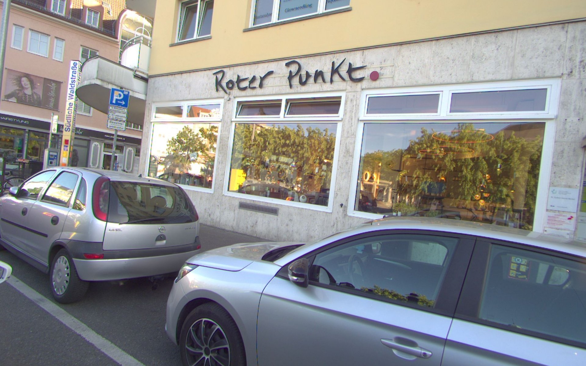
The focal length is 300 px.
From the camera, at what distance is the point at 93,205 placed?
3.21 meters

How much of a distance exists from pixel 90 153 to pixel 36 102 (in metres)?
4.57

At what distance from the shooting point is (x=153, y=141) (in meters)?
10.2

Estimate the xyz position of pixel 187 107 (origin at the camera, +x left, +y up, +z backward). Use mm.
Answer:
(3294, 2465, -9252)

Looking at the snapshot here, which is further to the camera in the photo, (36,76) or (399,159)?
(36,76)

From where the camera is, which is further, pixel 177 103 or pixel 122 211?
pixel 177 103

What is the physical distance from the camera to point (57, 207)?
3.49 meters

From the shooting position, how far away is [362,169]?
6.50m

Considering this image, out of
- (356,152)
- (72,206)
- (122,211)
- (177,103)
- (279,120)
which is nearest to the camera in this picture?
(72,206)

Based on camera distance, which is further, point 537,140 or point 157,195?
point 537,140

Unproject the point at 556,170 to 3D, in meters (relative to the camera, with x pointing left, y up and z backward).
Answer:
(-4.12, 0.31, -4.73)

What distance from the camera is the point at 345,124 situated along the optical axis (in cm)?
654

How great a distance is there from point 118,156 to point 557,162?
27962mm

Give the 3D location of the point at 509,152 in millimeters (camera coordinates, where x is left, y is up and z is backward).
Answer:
(-8010, 1374, -11204)

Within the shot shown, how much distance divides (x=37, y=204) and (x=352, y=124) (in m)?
5.41

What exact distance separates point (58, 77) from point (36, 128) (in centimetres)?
393

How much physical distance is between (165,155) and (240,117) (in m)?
4.09

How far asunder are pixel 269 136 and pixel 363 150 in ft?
36.4

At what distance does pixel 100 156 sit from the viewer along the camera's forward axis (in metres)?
24.4

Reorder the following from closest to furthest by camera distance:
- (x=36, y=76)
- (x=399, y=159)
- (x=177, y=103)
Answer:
(x=177, y=103)
(x=399, y=159)
(x=36, y=76)

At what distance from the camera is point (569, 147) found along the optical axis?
464 cm

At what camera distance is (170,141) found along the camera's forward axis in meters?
10.8

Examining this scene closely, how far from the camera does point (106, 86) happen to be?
926 cm
